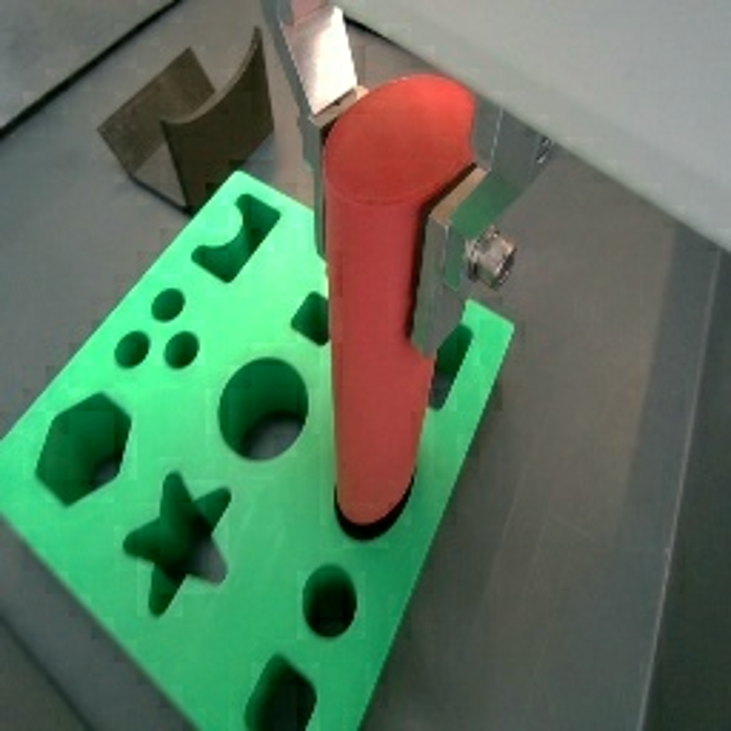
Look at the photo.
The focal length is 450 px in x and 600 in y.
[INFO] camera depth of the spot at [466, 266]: 11.0 centimetres.
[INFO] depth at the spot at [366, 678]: 20.1 centimetres.
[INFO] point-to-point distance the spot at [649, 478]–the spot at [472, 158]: 25.6 centimetres.
